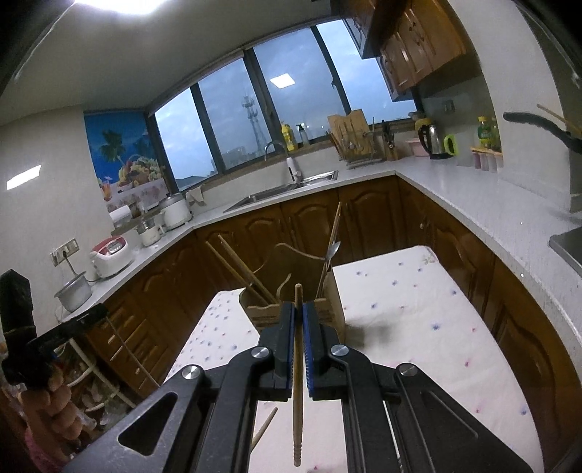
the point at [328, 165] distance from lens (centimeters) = 166
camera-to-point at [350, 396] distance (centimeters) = 5
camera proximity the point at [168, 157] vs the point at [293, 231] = point at [293, 231]
